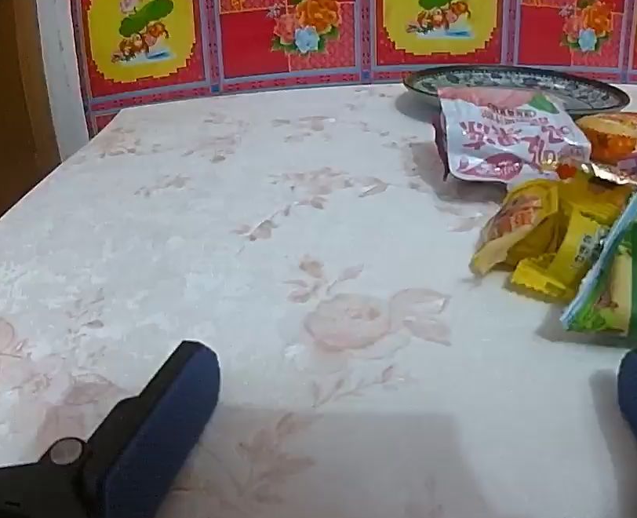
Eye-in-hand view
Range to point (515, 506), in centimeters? 8.4cm
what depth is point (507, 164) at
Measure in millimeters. 193mm
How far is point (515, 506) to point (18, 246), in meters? 0.223m
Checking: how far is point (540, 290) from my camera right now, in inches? 5.4in
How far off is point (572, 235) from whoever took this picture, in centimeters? 13.3cm
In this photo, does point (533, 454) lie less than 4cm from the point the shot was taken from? no
